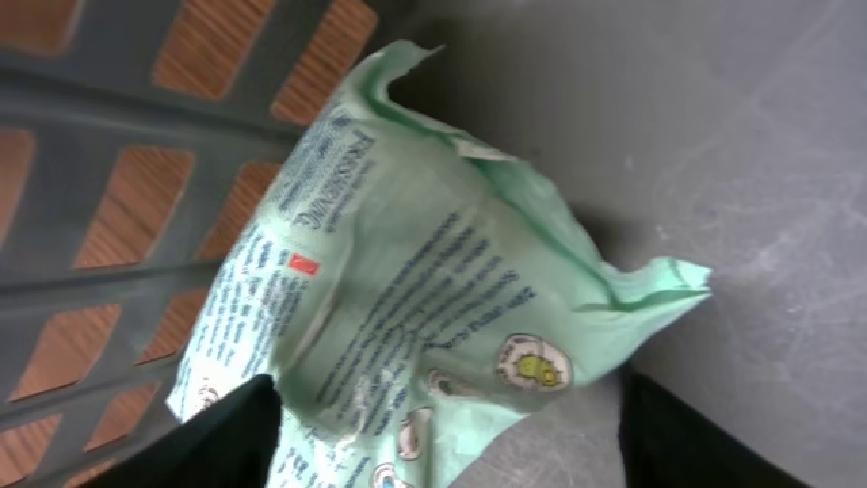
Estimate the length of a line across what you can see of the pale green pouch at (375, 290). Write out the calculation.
True size ~ 6.5 cm
Opposite edges: (262, 202), (530, 411)
Size in the image = sqrt((530 - 262)**2 + (411 - 202)**2) = 340 px
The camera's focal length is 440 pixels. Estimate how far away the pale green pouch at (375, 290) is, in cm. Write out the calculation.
Depth = focal length * true size / size in the image = 440 * 6.5 / 340 = 8.4 cm
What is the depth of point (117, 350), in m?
0.096
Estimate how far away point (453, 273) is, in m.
0.078
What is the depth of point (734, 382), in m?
0.092
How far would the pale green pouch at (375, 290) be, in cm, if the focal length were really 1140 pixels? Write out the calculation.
Depth = focal length * true size / size in the image = 1140 * 6.5 / 340 = 21.8 cm
